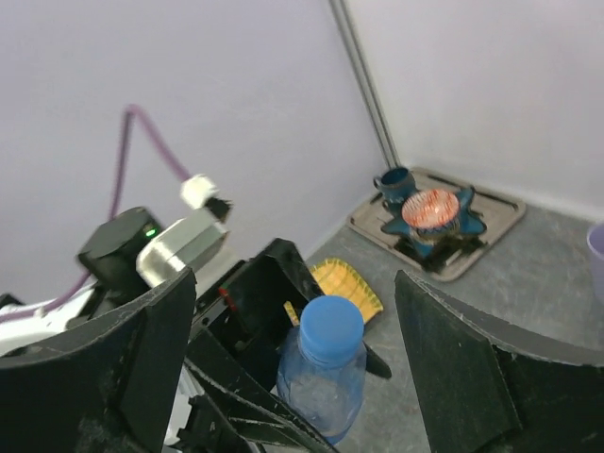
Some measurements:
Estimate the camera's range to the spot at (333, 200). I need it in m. Depth: 1.013 m.
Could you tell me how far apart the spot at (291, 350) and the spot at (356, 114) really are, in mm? About 834 mm.
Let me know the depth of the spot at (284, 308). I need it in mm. 276 mm, roughly.
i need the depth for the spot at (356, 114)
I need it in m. Close to 0.962 m.
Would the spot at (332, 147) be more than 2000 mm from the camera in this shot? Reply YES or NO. NO
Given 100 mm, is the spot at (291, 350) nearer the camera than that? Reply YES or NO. NO
